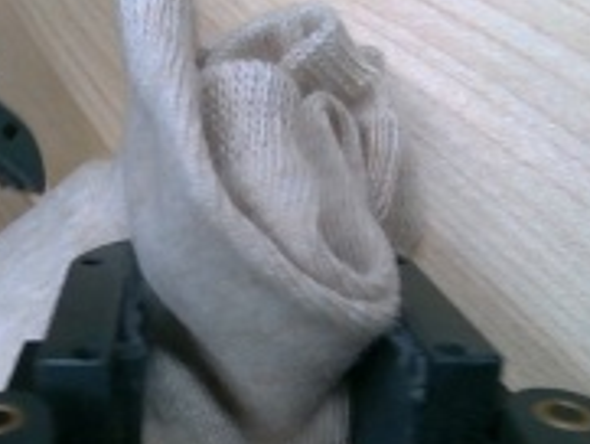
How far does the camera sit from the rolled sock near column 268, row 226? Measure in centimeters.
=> About 7.8 centimeters from the camera.
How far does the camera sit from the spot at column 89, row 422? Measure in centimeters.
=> About 6.4 centimeters from the camera.
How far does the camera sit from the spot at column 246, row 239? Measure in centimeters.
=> About 7.4 centimeters from the camera.
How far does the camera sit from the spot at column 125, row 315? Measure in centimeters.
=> About 7.5 centimeters from the camera.
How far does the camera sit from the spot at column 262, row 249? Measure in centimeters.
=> About 7.4 centimeters from the camera.
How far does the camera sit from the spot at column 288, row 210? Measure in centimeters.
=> About 7.9 centimeters from the camera.
